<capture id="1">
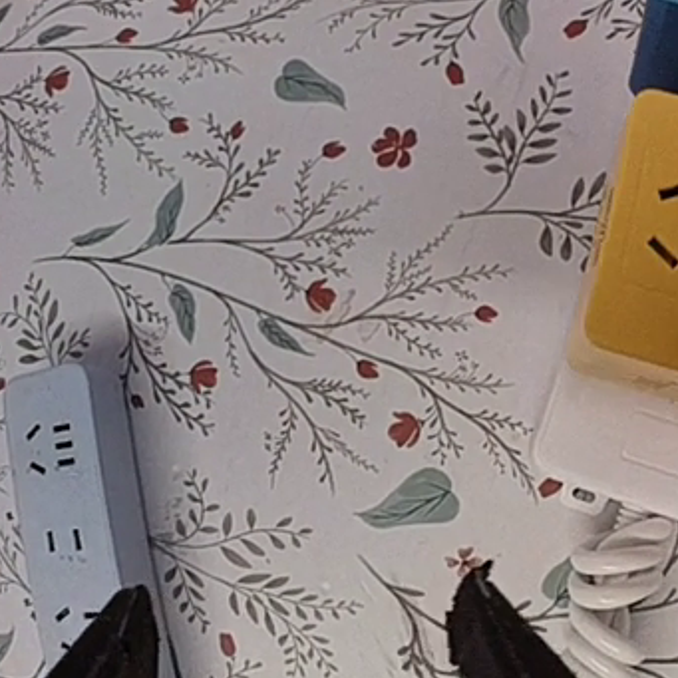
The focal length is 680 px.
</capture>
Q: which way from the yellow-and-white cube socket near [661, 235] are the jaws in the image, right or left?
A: left
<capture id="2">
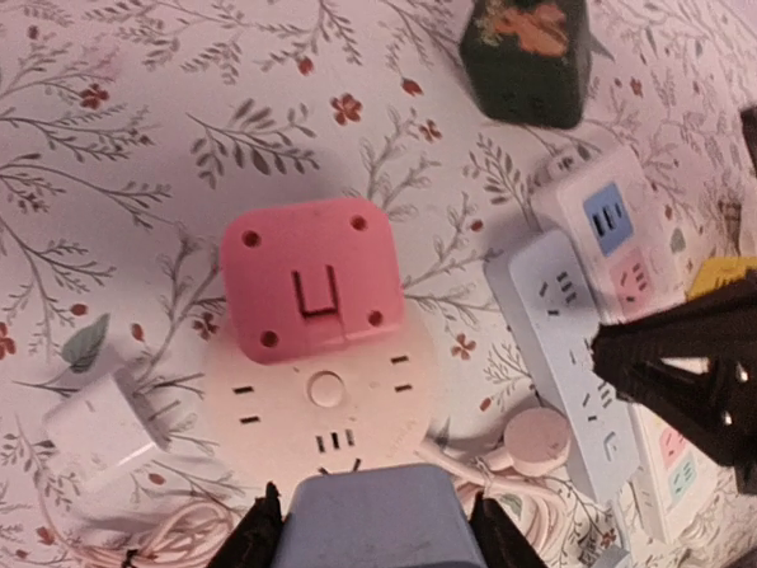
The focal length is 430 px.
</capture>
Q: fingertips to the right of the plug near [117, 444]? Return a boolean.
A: true
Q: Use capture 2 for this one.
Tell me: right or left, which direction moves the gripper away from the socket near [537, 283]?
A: left
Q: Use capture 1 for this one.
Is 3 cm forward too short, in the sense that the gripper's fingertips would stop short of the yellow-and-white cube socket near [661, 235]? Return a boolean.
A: true
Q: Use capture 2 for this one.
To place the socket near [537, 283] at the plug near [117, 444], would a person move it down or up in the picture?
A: down
